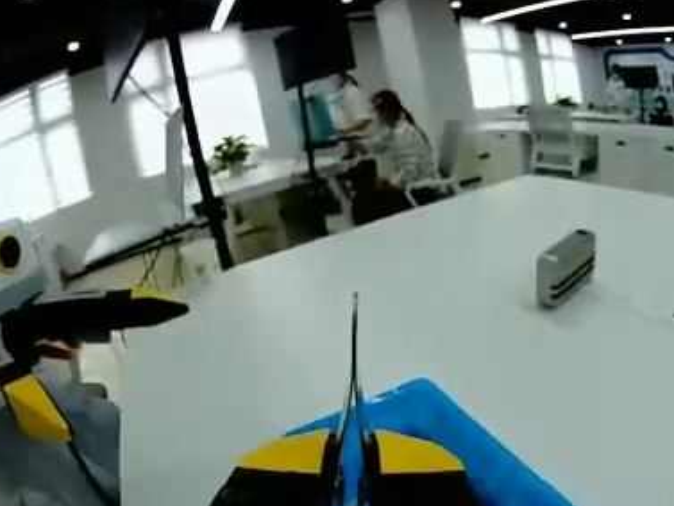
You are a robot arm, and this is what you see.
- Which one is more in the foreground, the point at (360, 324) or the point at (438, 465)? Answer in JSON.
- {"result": "point at (438, 465)"}
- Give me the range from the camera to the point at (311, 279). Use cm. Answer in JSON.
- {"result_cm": 62.9}
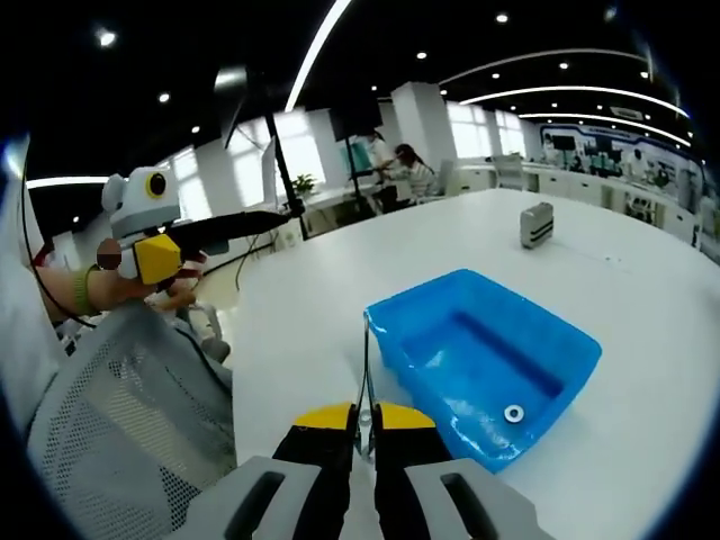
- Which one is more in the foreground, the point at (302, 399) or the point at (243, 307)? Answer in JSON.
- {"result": "point at (302, 399)"}
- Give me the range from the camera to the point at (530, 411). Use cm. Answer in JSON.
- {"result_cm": 12.4}
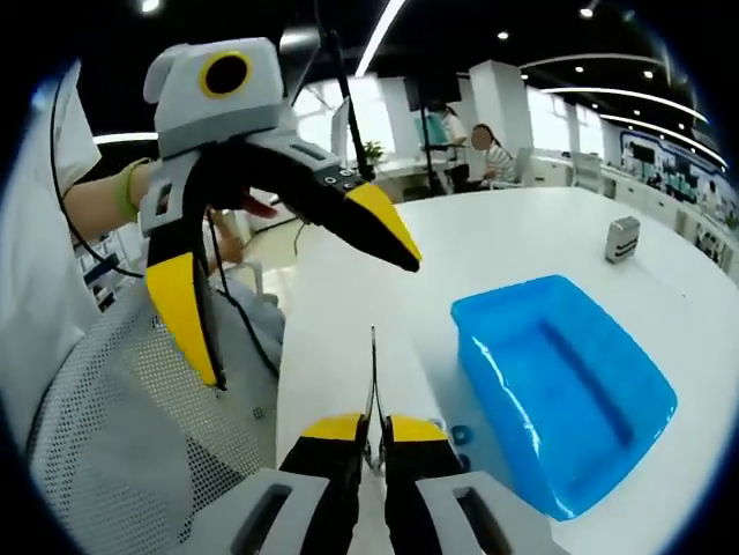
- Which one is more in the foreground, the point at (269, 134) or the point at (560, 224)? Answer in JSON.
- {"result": "point at (269, 134)"}
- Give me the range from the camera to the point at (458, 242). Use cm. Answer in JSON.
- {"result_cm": 38.8}
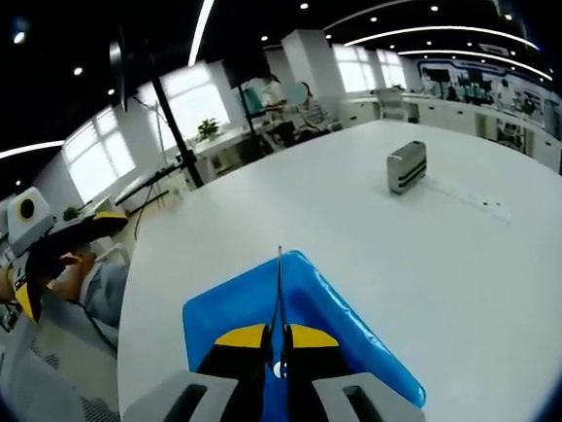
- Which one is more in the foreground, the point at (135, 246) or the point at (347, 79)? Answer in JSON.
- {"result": "point at (135, 246)"}
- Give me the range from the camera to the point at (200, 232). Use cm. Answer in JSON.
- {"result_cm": 38.0}
